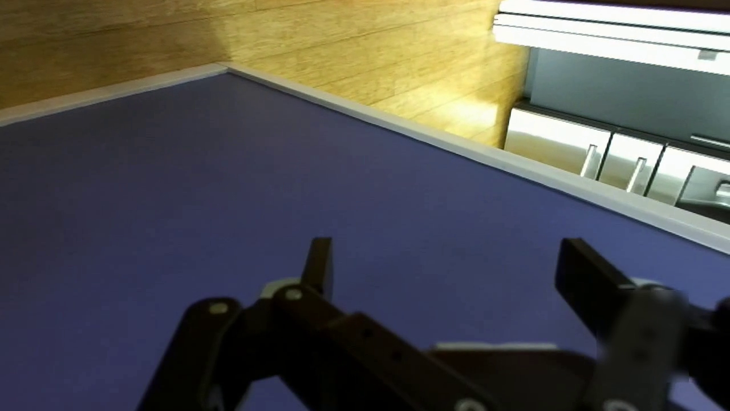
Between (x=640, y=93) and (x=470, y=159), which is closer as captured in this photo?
(x=470, y=159)

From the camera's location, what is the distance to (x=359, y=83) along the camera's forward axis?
164.8 centimetres

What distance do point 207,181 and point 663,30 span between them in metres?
1.93

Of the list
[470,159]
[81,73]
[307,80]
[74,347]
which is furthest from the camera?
[307,80]

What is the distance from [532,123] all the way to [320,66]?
1488mm

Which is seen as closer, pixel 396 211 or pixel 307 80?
pixel 396 211

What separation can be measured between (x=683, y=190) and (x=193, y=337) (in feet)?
8.07

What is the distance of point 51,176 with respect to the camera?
681 mm

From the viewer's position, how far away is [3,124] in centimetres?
90.8

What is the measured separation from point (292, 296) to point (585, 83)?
2487 mm

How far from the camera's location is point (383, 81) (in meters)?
1.73

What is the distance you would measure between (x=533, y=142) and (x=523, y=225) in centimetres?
218.0

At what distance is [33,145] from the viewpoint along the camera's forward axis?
800 mm

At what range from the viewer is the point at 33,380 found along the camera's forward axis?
0.36 m

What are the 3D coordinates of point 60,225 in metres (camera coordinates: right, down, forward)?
(-0.407, 0.024, 0.555)

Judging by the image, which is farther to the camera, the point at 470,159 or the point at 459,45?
the point at 459,45

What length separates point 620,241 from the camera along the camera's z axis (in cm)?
47.8

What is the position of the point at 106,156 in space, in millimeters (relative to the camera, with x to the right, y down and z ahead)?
(-459, -89, 736)

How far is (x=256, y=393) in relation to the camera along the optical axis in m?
0.34

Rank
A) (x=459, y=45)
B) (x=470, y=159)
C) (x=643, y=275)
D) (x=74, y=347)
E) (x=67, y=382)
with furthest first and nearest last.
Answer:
(x=459, y=45)
(x=470, y=159)
(x=643, y=275)
(x=74, y=347)
(x=67, y=382)

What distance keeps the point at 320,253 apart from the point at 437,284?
11.97 inches

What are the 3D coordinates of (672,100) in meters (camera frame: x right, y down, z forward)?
(1.395, -0.489, 1.921)

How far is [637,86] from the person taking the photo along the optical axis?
6.615 feet
